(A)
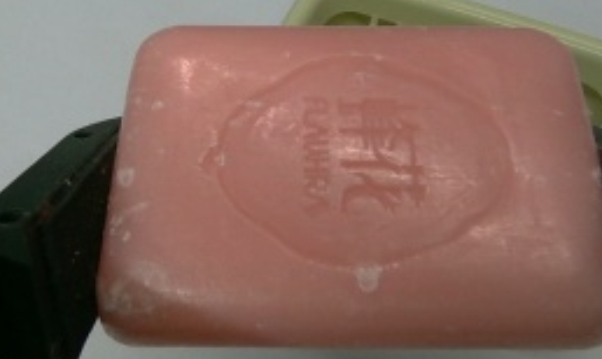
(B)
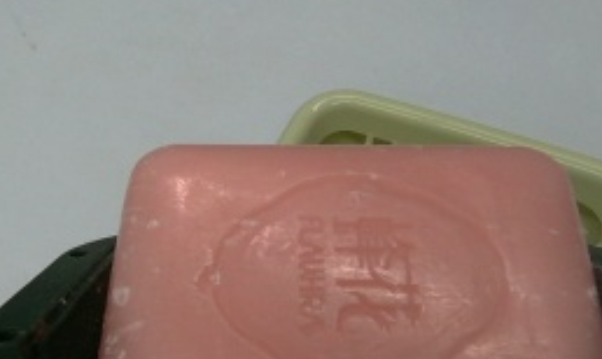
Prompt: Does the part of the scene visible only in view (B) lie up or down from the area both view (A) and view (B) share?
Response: up

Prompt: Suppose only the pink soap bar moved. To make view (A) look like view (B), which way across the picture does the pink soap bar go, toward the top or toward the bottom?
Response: toward the bottom

